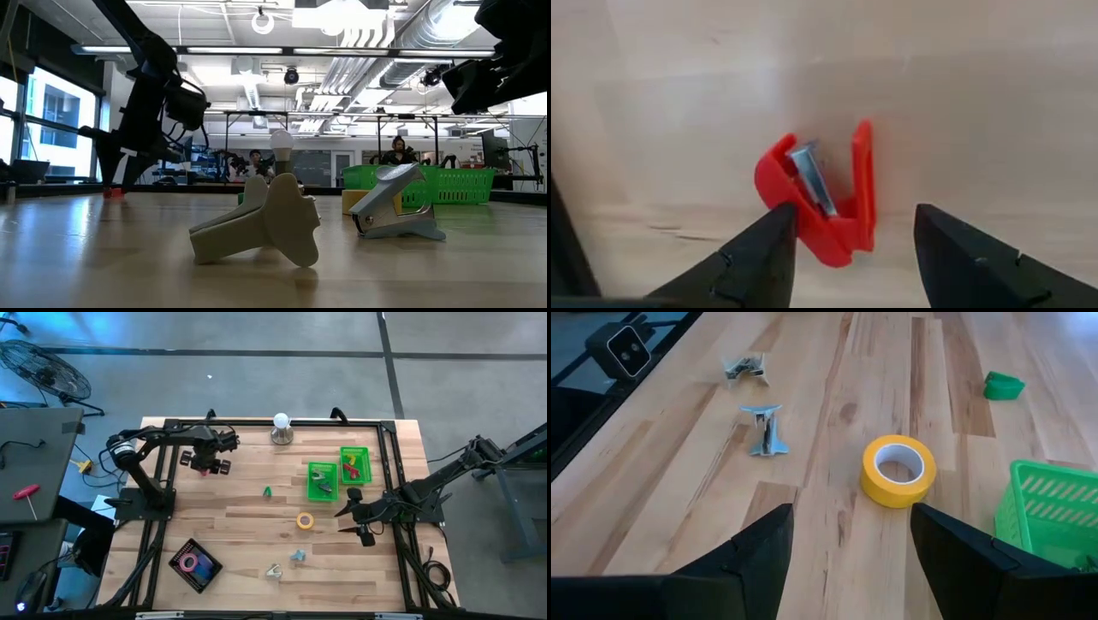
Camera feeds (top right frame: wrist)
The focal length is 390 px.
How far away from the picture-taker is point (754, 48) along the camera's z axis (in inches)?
4.43

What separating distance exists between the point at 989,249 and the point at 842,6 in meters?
0.068

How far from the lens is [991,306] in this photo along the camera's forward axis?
0.067 metres

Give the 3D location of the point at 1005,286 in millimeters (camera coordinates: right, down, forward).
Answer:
(29, 22, 63)

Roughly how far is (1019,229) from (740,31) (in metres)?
0.099

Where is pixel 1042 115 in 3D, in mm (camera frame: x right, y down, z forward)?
(55, -10, 98)

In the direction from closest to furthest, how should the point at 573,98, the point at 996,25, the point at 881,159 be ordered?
the point at 996,25 < the point at 881,159 < the point at 573,98

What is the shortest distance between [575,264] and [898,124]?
154mm

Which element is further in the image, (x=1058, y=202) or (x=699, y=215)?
(x=699, y=215)

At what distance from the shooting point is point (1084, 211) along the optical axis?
0.342 feet

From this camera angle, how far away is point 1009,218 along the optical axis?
11.1 cm

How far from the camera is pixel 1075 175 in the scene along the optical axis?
101 mm

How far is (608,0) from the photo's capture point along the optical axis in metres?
0.120

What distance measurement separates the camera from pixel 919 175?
0.113 meters

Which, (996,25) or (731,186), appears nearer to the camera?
(996,25)

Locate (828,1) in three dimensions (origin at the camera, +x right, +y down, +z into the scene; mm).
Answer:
(1, -40, 102)

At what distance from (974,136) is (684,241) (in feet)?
0.369

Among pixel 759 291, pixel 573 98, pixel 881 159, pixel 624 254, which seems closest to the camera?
pixel 759 291

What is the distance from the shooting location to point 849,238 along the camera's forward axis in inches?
4.43

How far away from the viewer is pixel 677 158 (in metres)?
0.136

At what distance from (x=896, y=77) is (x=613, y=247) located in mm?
139

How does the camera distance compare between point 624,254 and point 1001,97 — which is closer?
point 1001,97
